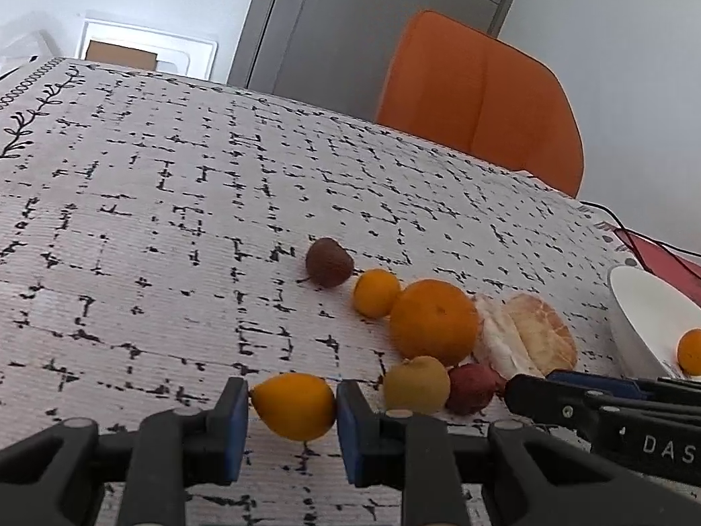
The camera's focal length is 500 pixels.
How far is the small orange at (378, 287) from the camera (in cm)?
24.0
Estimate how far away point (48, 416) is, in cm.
14.6
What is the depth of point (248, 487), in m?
0.153
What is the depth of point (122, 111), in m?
0.363
